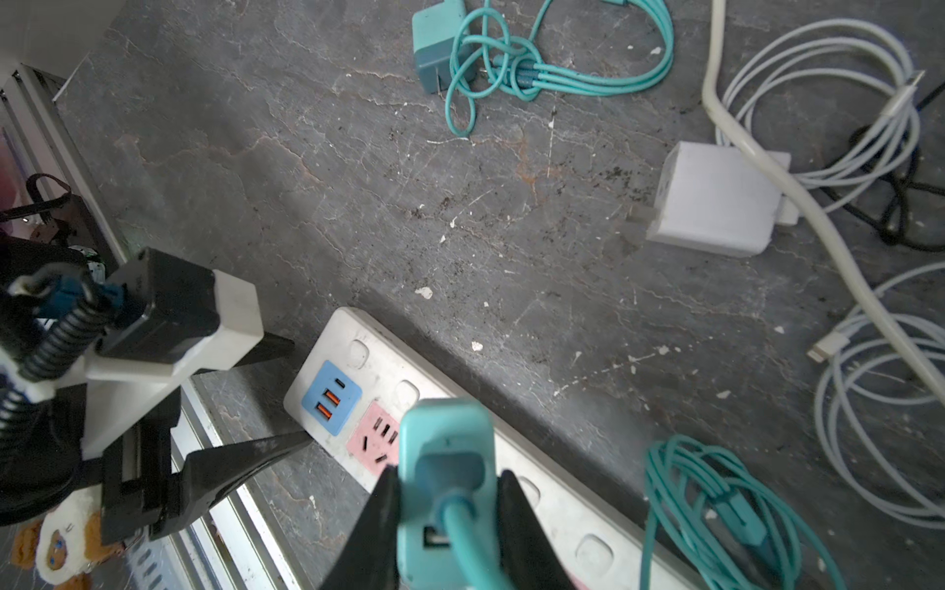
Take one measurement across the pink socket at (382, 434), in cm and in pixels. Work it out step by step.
Physical size ≈ 3.5 cm
Edges: (358, 460), (397, 420)
Size in the image = √((397 - 358)² + (460 - 420)²) = 56 px
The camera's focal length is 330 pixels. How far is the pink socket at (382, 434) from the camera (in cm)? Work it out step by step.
Depth = focal length × physical size / size in the image = 330 × 3.5 / 56 = 20.6 cm
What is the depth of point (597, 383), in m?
0.205
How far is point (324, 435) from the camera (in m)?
0.214
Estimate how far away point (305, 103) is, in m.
0.290
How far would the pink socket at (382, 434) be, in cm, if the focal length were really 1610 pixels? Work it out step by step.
Depth = focal length × physical size / size in the image = 1610 × 3.5 / 56 = 100.6 cm
